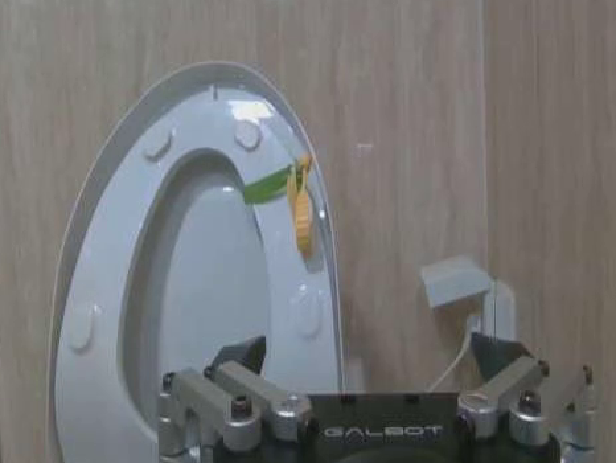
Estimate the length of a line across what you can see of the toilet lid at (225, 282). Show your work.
Actual span ≈ 38.2 cm
Opposite edges: (56, 282), (336, 282)
Apparent span = 336 − 56 = 280 px
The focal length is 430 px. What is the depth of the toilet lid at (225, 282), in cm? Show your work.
Depth = focal length × actual span ÷ apparent span = 430 × 38.2 ÷ 280 = 58.7 cm
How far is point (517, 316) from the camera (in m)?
0.81
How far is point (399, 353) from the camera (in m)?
0.88
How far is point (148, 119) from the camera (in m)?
0.65
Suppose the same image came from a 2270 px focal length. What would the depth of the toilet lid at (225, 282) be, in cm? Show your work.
Depth = focal length × actual span ÷ apparent span = 2270 × 38.2 ÷ 280 = 309.7 cm
